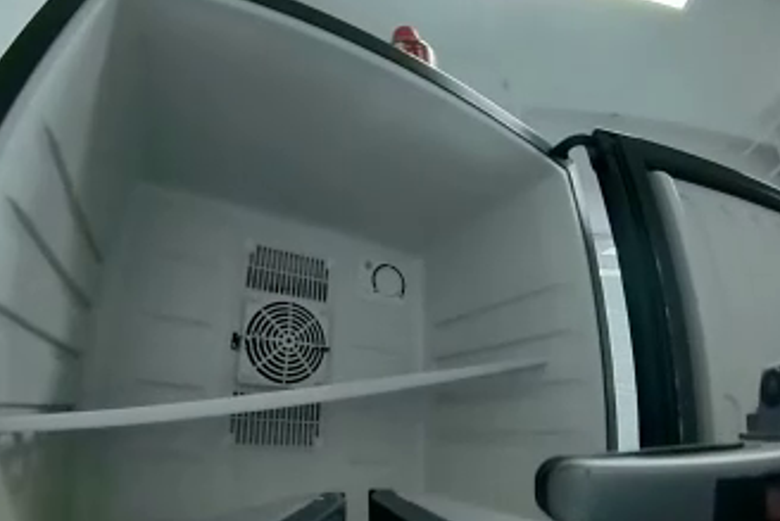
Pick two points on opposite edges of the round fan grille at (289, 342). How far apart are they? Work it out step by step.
Physical span ≈ 7.4 cm
Edges: (246, 342), (324, 342)
Apparent span = 324 − 246 = 78 px
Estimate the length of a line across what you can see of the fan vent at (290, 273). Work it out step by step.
Physical span ≈ 8.0 cm
Edges: (248, 266), (327, 280)
Apparent span = √((327 − 248)² + (280 − 266)²) = 80 px
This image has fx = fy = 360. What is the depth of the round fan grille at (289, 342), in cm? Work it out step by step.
Depth = focal length × physical span ÷ apparent span = 360 × 7.4 ÷ 78 = 34.2 cm
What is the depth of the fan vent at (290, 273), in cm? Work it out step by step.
Depth = focal length × physical span ÷ apparent span = 360 × 8.0 ÷ 80 = 36.0 cm
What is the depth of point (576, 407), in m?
0.253
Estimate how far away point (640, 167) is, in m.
0.240
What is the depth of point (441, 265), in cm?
40.5
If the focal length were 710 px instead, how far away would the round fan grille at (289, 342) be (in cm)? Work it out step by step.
Depth = focal length × physical span ÷ apparent span = 710 × 7.4 ÷ 78 = 67.4 cm
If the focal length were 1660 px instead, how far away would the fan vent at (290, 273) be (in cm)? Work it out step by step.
Depth = focal length × physical span ÷ apparent span = 1660 × 8.0 ÷ 80 = 166.0 cm
